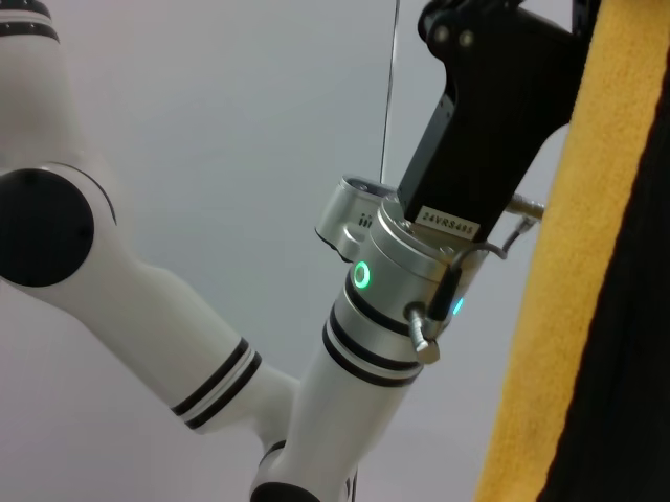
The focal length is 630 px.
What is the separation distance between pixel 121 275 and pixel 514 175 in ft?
0.73

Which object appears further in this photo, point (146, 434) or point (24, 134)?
point (146, 434)

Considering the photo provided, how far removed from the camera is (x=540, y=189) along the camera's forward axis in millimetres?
771

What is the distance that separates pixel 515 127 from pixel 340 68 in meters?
0.51

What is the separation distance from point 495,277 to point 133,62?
0.49 metres

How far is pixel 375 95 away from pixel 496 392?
1.254 feet

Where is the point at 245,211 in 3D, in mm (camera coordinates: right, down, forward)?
(-113, -48, 738)

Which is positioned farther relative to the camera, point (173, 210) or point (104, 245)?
point (173, 210)

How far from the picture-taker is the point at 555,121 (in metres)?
0.28

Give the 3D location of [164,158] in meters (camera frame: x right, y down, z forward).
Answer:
(-0.204, -0.109, 0.734)

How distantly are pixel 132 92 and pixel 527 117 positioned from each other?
570 mm

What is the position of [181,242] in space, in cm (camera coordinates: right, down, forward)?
(-18.5, -1.2, 73.1)

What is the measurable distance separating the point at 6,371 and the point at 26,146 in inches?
17.67

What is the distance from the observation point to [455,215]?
0.30 metres

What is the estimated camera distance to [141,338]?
373mm

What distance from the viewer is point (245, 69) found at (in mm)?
746

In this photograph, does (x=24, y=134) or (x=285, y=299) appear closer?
(x=24, y=134)

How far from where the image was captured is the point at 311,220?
745 mm

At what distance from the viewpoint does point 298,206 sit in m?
0.74

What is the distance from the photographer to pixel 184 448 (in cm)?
72.1

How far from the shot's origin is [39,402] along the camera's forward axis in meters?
0.71
